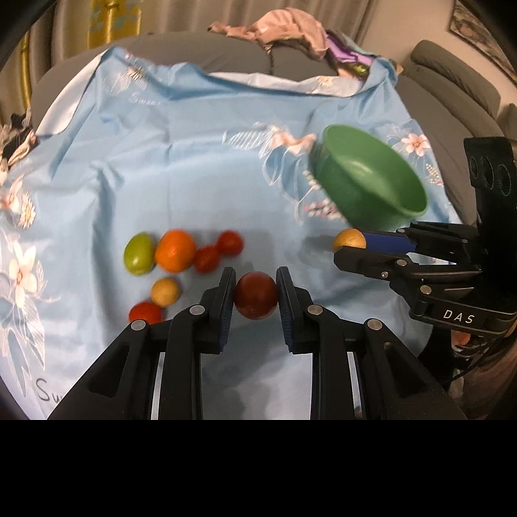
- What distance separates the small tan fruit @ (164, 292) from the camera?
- Roughly 0.15 meters.
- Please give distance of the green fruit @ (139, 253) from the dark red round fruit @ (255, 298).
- Roughly 0.12 meters.
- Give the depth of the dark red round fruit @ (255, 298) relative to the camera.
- Roughly 0.10 meters.
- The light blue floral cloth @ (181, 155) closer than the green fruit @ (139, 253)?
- No.
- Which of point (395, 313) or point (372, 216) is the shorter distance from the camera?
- Point (395, 313).
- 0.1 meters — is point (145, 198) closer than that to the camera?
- No.
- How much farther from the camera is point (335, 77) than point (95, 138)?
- Roughly 0.22 meters.
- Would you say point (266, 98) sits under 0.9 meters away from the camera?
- Yes.
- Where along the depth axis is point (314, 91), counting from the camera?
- Roughly 0.52 meters.
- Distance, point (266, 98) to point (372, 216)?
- Roughly 0.45 meters.
